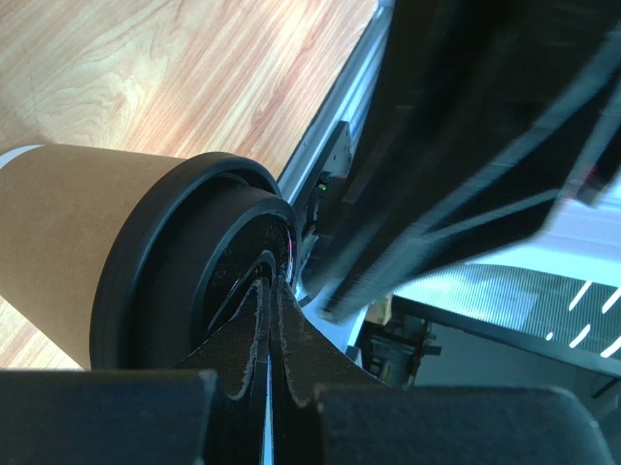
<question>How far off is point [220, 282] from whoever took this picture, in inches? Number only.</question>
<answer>4.6</answer>
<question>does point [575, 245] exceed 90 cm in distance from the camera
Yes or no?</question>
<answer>No</answer>
